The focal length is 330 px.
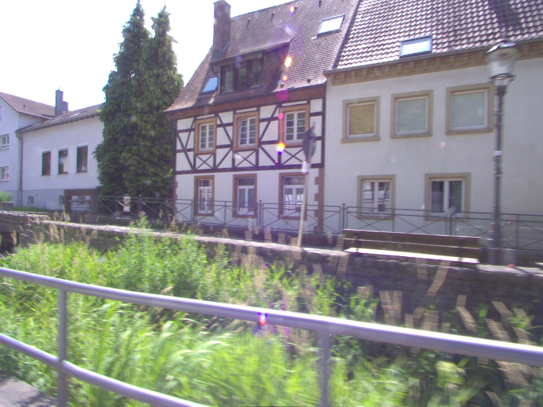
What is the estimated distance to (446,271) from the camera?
16.4 feet

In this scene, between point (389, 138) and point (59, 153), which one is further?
point (59, 153)

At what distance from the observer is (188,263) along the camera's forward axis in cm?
669

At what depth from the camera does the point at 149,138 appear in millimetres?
18868

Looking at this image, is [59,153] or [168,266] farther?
[59,153]

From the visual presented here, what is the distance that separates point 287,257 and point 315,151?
2443 millimetres

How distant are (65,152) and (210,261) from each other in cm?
2627

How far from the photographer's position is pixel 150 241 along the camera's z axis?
7.39m

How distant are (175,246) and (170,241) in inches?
13.3

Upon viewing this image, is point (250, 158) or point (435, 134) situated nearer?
point (435, 134)

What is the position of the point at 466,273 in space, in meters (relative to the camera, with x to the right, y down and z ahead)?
(2.86, 0.99, 4.90)

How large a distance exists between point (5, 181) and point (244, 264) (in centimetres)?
3189

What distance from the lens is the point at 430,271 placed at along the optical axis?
511 centimetres

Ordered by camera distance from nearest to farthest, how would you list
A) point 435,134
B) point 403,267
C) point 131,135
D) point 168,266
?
point 403,267 < point 168,266 < point 435,134 < point 131,135

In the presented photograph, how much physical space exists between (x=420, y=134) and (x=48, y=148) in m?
26.6

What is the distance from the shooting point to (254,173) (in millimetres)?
14846

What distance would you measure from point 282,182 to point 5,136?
95.5ft

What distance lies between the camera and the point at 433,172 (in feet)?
38.4

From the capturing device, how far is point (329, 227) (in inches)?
520

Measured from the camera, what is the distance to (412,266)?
207 inches

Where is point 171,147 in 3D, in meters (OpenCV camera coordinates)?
(-5.84, -3.15, 19.45)

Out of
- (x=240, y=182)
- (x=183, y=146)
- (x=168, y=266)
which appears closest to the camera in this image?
(x=168, y=266)

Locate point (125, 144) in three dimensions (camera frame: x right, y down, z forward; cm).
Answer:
(-858, -332, 1960)
